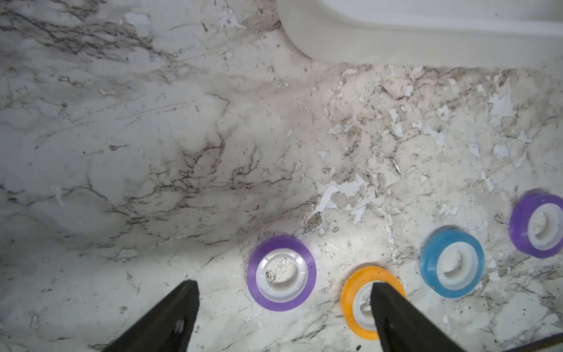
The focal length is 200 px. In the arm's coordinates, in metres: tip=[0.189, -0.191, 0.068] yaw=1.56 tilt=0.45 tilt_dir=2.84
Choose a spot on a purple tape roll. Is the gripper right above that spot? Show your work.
Purple tape roll: pixel (253, 274)
Where the gripper would land: (274, 248)
Gap right in the image ≈ -0.016 m
Gap up in the image ≈ -0.019 m
Image right, in the arm's axes = (cos(yaw), sin(yaw)) = (cos(1.56), sin(1.56)) = (0.011, 1.000)
Image up, in the arm's axes = (-sin(yaw), cos(yaw)) = (-1.000, 0.011)
Move = gap right × image right + gap up × image up = -0.016 × (0.011, 1.000) + (-0.019) × (-1.000, 0.011) = (0.019, -0.016) m
Goal = tip + move = (0.189, -0.191) + (0.019, -0.016) = (0.208, -0.207) m
Distance to move = √(0.019² + (-0.016)²) = 0.025 m
Lined up (within 0.02 m)? 0.025 ≥ 0.02, so no
